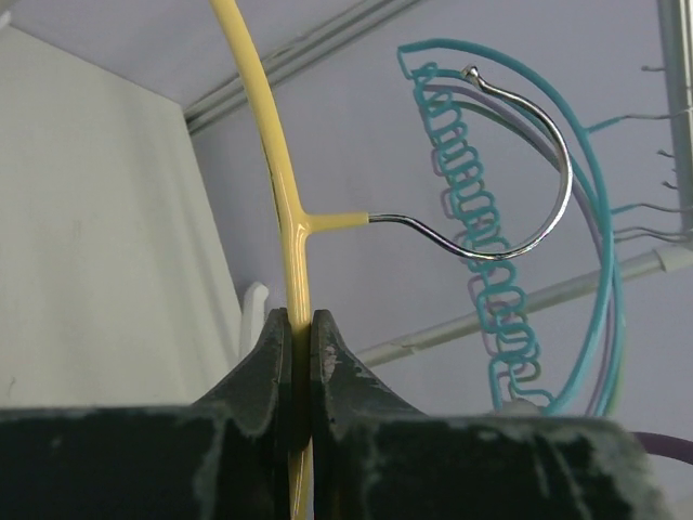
**Estimate how far from the lens the point at (443,405) is.**
66.2 cm.

**does the point at (434,199) sit closer to the lens than the point at (480,329) does
Write 1 for yes and 0 for no.**
0

**How far apart are the point at (443,405) and the point at (245,231) in real space, point to point?**
40.7 cm.

**I want to know how far the point at (221,219) is from the camera.**
78.5 cm.

**checking depth order, the point at (105,232) or the point at (383,148) nearer the camera?**
The point at (105,232).

